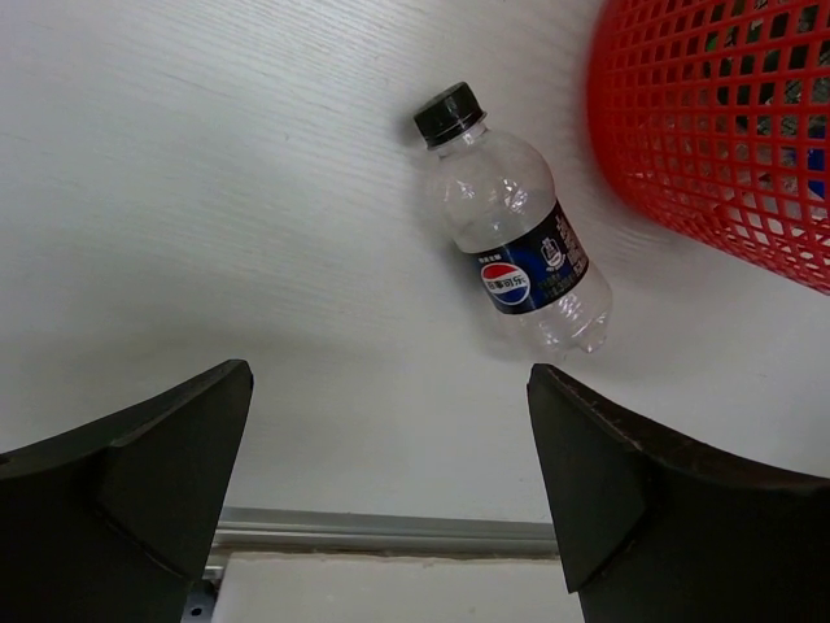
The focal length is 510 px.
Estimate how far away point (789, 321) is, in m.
0.406
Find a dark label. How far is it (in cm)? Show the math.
Position in the image: (532, 271)
Opposite edges: (488, 292), (577, 239)
Span in pixels = √((577 - 488)² + (292 - 239)²) = 104 px
Physical span ≈ 5.1 cm
Depth = focal length × physical span / span in pixels = 510 × 5.1 / 104 = 25.0 cm
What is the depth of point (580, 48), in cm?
27.3
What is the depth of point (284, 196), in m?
0.251
